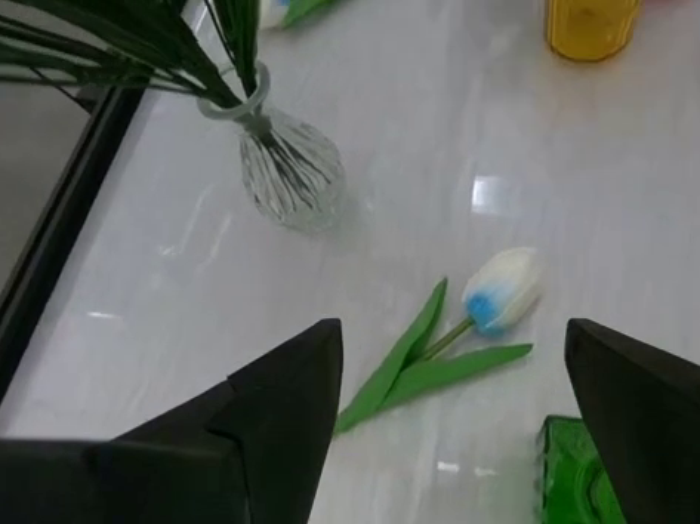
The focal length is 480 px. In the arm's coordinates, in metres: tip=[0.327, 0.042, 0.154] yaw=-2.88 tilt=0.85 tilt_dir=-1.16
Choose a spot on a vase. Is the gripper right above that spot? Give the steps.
Vase: at (292, 166)
Going straight down, the gripper lands at: (484, 442)
Error right in the picture ~ -0.095 m
Error up in the picture ~ 0.141 m
Picture right, in the arm's axes = (cos(yaw), sin(yaw)) = (cos(-2.88), sin(-2.88)) = (-0.966, -0.259)
Picture up, in the arm's axes = (-sin(yaw), cos(yaw)) = (0.259, -0.966)
Move = error right * picture right + error up * picture up = -0.095 * (-0.966, -0.259) + 0.141 * (0.259, -0.966) = (0.128, -0.112) m
Goal = tip + move = (0.327, 0.042) + (0.128, -0.112) = (0.455, -0.070) m
Distance to move = sqrt(0.128**2 + (-0.112)**2) = 0.170 m
Lined up (within 0.02 m)? 0.170 >= 0.02, so no
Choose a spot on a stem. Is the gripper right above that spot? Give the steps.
Stem: at (440, 347)
Going straight down, the gripper lands at: (484, 442)
Error right in the picture ~ -0.020 m
Error up in the picture ~ 0.049 m
Picture right, in the arm's axes = (cos(yaw), sin(yaw)) = (cos(-2.88), sin(-2.88)) = (-0.966, -0.259)
Picture up, in the arm's axes = (-sin(yaw), cos(yaw)) = (0.259, -0.966)
Move = error right * picture right + error up * picture up = -0.020 * (-0.966, -0.259) + 0.049 * (0.259, -0.966) = (0.032, -0.042) m
Goal = tip + move = (0.327, 0.042) + (0.032, -0.042) = (0.359, 0.000) m
Distance to move = sqrt(0.032**2 + (-0.042)**2) = 0.053 m
Lined up (within 0.02 m)? 0.053 >= 0.02, so no
